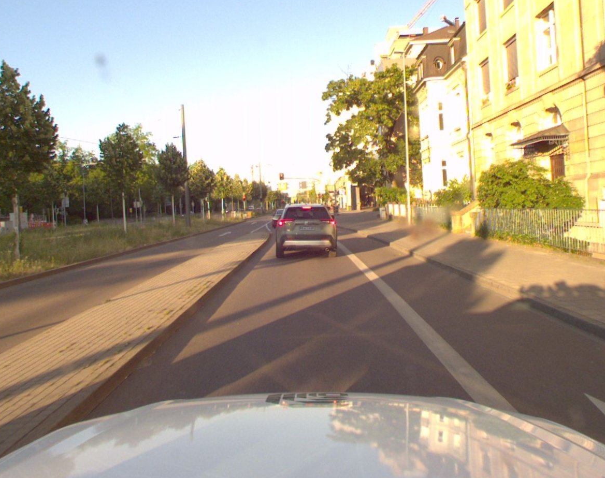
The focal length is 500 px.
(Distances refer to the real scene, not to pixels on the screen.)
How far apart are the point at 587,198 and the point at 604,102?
3205 mm

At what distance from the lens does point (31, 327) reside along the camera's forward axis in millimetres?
7503

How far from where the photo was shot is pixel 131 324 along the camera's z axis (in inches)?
258

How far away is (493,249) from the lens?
1436cm

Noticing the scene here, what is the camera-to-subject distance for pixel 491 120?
25.8 metres

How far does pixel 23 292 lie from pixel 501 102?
22255 mm

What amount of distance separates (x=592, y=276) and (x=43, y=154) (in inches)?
609

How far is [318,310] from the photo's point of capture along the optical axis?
753 centimetres

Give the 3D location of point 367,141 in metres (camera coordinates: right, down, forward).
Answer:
(5.16, -7.80, 39.88)

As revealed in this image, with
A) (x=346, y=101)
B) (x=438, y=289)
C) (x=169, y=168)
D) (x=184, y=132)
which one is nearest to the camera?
(x=438, y=289)

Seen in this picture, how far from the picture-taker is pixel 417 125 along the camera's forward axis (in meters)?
44.1

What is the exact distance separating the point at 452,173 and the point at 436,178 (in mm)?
1165

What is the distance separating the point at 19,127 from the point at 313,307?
13111 mm

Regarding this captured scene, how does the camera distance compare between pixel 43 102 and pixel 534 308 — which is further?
pixel 43 102

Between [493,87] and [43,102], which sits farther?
[493,87]

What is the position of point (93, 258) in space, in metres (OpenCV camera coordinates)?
(-6.95, 0.61, 16.71)

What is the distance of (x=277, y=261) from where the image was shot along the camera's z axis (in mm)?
14400

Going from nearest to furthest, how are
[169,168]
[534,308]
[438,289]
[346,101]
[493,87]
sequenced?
1. [534,308]
2. [438,289]
3. [493,87]
4. [169,168]
5. [346,101]

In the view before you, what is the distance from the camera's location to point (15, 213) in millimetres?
16167

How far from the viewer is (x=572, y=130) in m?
18.1

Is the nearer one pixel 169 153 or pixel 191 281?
pixel 191 281

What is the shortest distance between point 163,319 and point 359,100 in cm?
3982

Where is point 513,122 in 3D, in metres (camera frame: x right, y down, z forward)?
(9.82, -5.41, 23.16)
